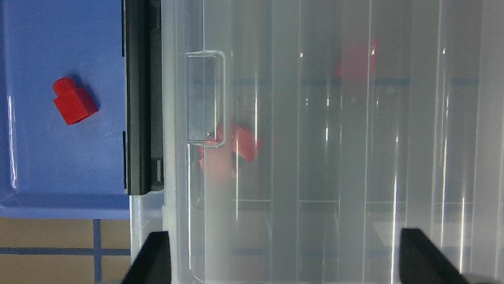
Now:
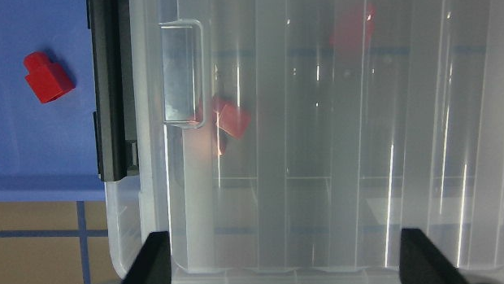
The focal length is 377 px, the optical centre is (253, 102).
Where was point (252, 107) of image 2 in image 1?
[268, 129]
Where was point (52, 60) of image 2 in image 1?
[78, 85]
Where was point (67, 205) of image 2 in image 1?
[83, 223]
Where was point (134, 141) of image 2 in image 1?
[159, 158]
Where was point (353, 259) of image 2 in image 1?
[361, 275]
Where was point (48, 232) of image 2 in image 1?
[63, 250]
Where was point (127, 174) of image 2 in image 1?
[151, 189]
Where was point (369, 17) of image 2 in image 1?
[373, 51]
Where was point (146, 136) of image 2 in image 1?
[171, 154]
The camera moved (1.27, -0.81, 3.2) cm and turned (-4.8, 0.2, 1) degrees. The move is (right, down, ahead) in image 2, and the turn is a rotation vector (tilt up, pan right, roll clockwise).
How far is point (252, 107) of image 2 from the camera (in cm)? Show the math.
In image 1: (268, 129)
Lens distortion: small
Without the rotation = (268, 129) rotated by (4.8, -0.2, -1) degrees = (267, 97)
Parallax in x = 267 - 252 = 15 px
Pixels from centre = 267 - 253 = 14 px
Depth = (focal length * move right - pixels from centre * move ahead) / parallax = (377 * 1.27 - 14 * 3.2) / 15 = (478.79 - 44.8) / 15 = 433.99 / 15 = 28.9 cm
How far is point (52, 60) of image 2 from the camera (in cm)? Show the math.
In image 1: (78, 85)
Lens distortion: small
Without the rotation = (78, 85) rotated by (4.8, -0.2, -1) degrees = (75, 56)
Parallax in x = 75 - 52 = 23 px
Pixels from centre = 75 - 253 = -178 px
Depth = (focal length * move right - pixels from centre * move ahead) / parallax = (377 * 1.27 - (-178) * 3.2) / 23 = (478.79 - (-569.6)) / 23 = 1048.39 / 23 = 45.6 cm
